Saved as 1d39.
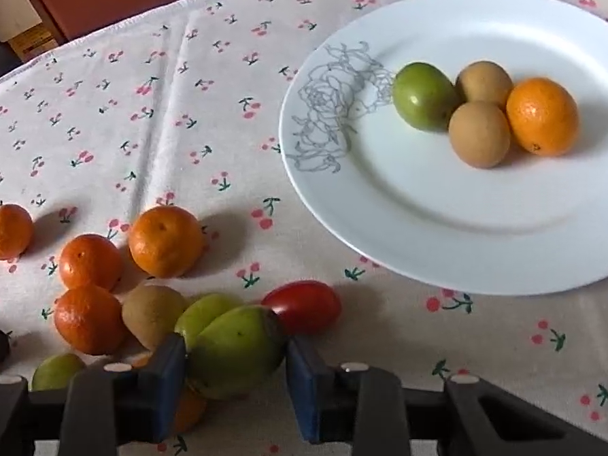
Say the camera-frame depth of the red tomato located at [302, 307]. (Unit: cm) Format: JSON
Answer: {"value_cm": 18.0}
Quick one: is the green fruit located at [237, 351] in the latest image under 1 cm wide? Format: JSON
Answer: {"value": false}
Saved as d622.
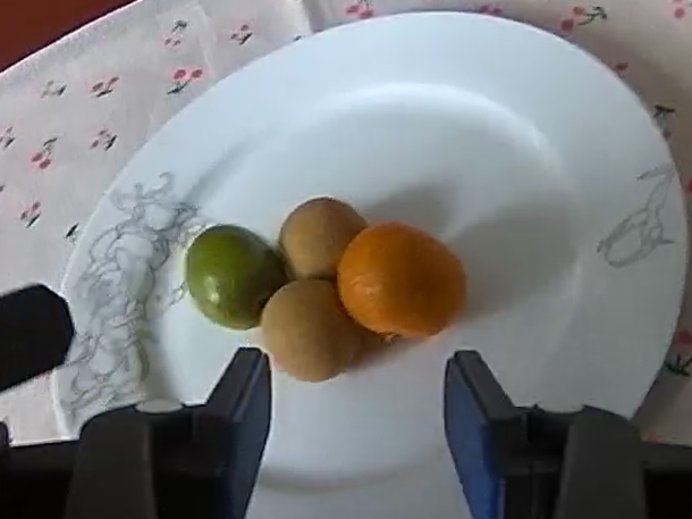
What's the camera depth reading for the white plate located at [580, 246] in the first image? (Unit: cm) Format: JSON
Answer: {"value_cm": 15.6}
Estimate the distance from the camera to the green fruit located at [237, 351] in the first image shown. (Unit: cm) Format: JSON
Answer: {"value_cm": 13.8}
